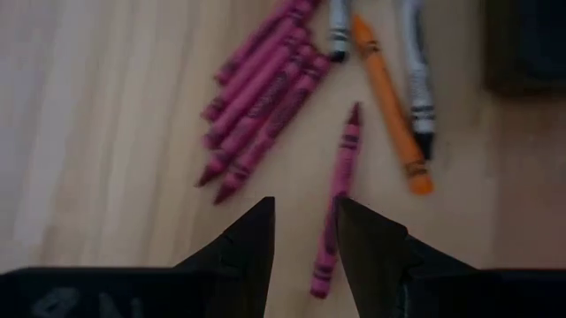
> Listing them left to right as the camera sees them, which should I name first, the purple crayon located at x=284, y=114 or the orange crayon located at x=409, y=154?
the purple crayon
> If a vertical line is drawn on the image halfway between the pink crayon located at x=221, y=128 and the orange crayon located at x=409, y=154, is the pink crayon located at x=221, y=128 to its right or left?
left
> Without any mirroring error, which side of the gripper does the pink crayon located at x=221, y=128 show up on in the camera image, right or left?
left
